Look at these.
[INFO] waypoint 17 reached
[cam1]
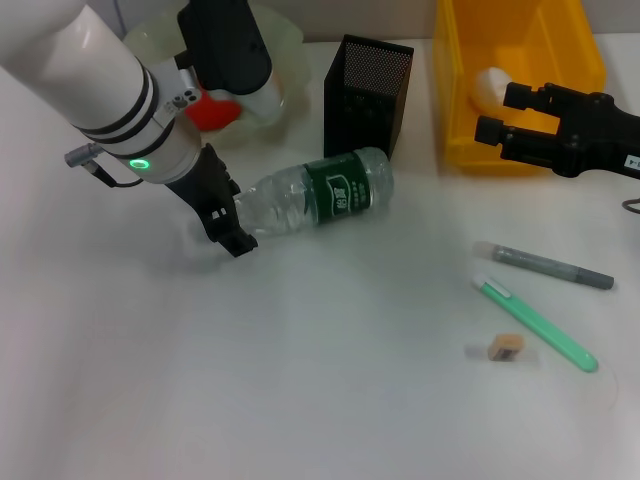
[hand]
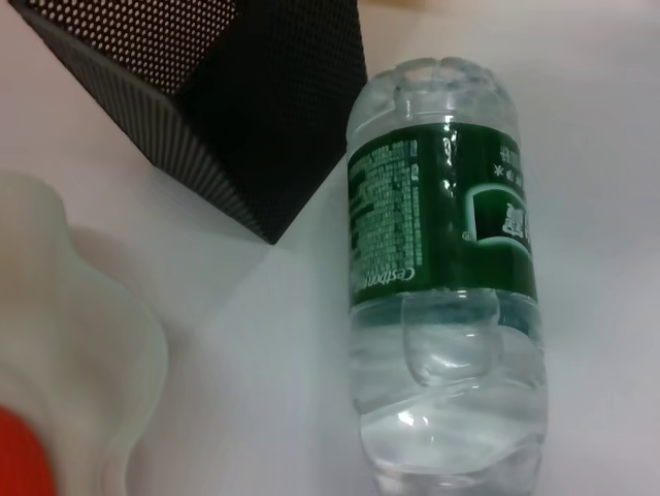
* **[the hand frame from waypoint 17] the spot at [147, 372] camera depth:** 200 mm.
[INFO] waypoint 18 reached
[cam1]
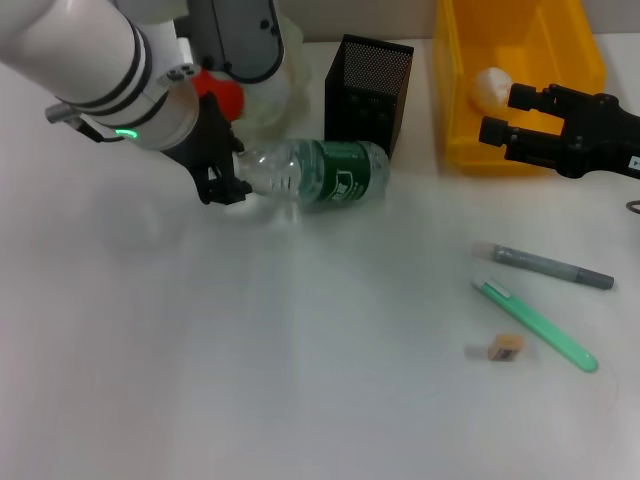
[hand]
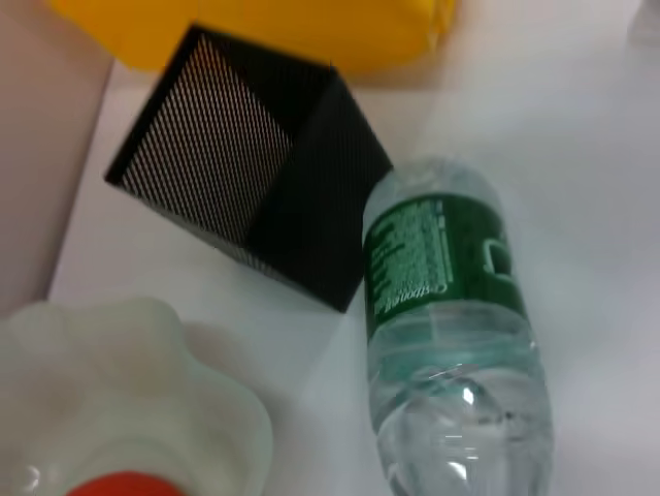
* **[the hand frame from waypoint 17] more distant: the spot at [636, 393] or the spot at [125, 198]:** The spot at [125, 198].
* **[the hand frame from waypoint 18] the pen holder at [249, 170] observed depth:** 307 mm.
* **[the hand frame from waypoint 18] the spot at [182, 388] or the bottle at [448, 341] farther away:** The spot at [182, 388].
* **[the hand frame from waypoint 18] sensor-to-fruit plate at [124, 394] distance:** 328 mm.
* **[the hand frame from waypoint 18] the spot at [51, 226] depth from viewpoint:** 383 mm.
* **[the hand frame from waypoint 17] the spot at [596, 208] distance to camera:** 238 mm.
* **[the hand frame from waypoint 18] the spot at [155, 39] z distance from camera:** 354 mm.
